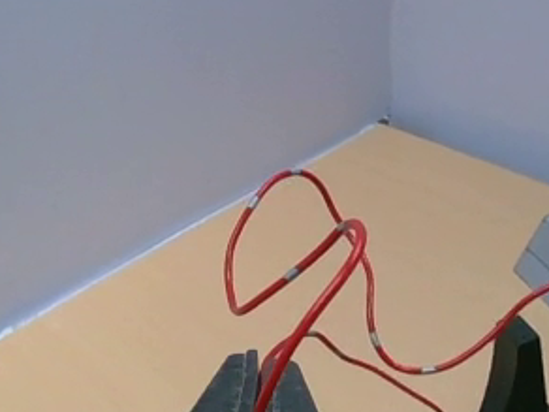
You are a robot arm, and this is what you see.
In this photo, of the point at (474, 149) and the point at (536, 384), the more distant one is the point at (474, 149).
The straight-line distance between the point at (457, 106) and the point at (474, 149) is 2.2 inches.
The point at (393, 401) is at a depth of 22.6 inches.
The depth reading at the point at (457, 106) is 35.4 inches.
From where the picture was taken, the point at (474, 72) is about 34.0 inches away.
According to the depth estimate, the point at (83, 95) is 26.3 inches from the camera.
